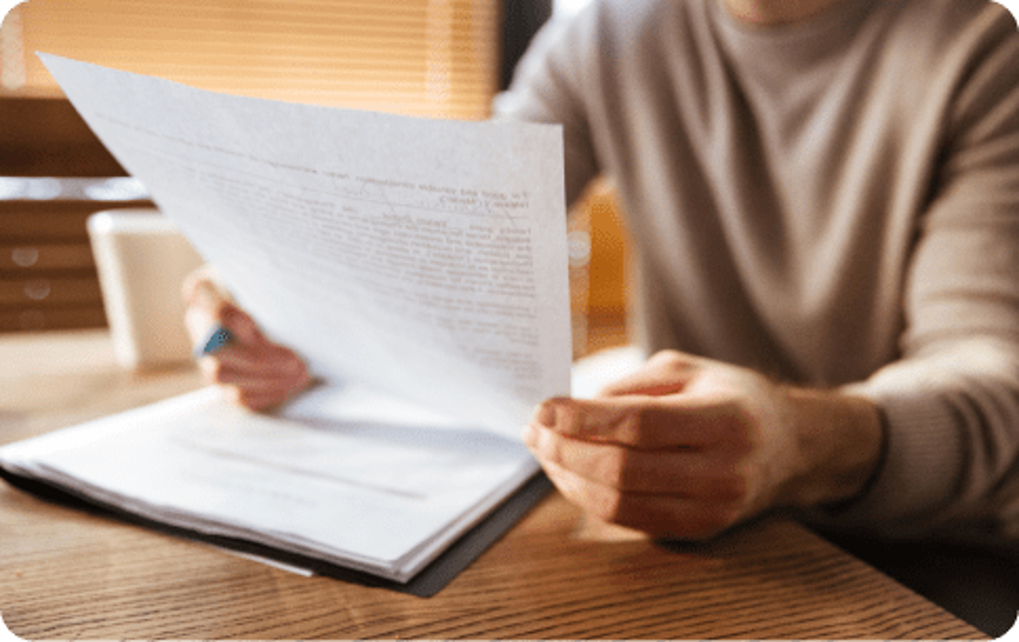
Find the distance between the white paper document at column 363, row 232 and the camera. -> 27.9 centimeters.
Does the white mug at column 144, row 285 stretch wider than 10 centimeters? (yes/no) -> No
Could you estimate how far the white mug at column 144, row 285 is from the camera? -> 50.1 centimeters from the camera.
